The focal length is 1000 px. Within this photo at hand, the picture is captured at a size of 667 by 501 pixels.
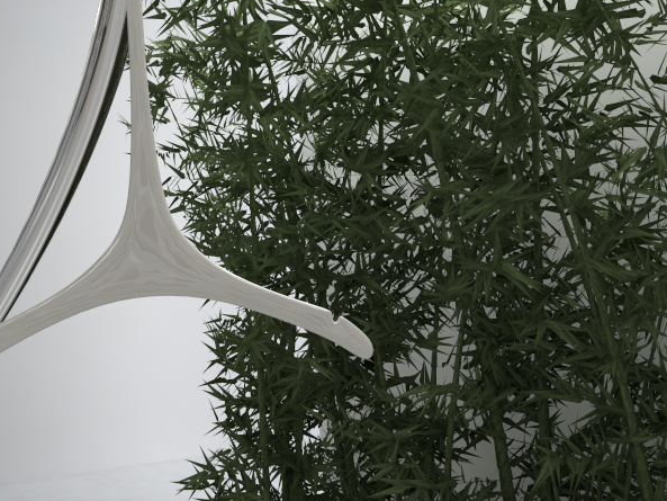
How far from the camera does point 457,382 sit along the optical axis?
3.12 m

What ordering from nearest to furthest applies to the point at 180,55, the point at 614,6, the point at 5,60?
the point at 614,6 → the point at 180,55 → the point at 5,60

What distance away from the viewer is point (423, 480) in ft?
9.92

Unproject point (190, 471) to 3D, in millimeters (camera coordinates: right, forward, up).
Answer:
(-1142, 7888, -1767)

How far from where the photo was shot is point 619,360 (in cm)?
266

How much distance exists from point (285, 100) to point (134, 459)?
598 centimetres

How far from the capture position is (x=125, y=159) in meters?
8.47

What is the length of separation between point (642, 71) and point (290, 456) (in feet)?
5.80

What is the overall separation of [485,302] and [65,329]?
5726 millimetres

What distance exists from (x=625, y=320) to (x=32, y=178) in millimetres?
6405

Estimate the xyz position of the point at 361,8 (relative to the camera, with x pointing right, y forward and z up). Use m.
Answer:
(0.08, 2.96, 0.71)

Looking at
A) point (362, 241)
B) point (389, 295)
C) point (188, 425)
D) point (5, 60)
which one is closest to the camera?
point (389, 295)

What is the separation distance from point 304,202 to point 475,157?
0.83m

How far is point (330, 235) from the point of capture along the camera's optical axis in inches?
144

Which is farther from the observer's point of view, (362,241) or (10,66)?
(10,66)

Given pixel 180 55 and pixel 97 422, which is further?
pixel 97 422

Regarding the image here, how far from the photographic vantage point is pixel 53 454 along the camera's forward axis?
7994mm

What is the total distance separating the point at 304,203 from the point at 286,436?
2.77ft

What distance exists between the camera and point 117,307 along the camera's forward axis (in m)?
8.35

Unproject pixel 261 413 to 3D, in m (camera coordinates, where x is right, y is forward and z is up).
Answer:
(-0.25, 3.49, -0.57)

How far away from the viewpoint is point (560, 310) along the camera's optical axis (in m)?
2.99

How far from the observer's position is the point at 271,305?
949mm
